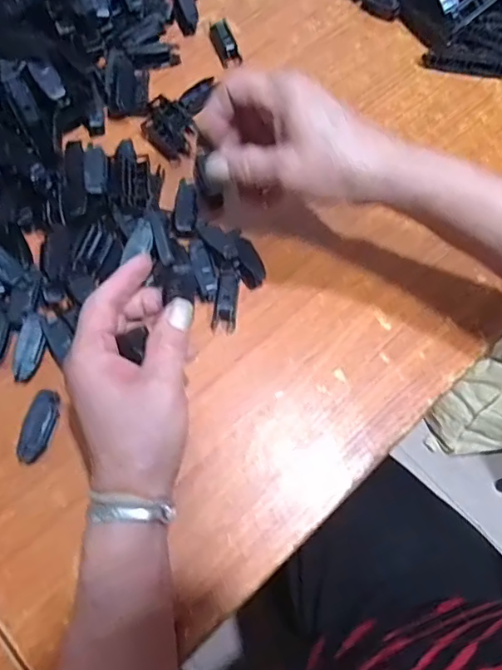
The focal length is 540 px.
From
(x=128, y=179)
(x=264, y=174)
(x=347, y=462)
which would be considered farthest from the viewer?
(x=128, y=179)

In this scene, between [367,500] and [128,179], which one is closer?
[128,179]

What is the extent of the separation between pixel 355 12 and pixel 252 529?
49.1 cm

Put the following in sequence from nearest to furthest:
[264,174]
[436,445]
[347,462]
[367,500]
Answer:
1. [264,174]
2. [347,462]
3. [367,500]
4. [436,445]

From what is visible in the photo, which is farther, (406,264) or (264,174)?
(406,264)

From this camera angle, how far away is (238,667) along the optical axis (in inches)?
34.30

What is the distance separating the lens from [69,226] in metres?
0.409

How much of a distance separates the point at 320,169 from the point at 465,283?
180 millimetres

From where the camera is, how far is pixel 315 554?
0.484 metres

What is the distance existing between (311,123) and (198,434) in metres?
0.221

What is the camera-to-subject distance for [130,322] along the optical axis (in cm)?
35.8

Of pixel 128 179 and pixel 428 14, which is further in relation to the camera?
pixel 428 14

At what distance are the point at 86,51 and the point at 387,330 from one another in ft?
1.144

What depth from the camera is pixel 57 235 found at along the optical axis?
0.404m

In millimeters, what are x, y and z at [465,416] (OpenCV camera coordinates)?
(364, 138, 912)

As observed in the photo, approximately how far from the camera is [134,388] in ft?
0.989

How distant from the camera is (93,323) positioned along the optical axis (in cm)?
31.5

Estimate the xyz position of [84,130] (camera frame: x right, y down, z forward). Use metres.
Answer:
(-0.146, -0.179, 0.468)

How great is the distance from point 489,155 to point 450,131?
1.59 inches

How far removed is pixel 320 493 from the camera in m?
0.371

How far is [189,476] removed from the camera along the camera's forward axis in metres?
0.375

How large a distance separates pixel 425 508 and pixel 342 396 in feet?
0.514

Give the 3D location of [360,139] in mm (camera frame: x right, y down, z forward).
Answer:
(63, -114, 311)
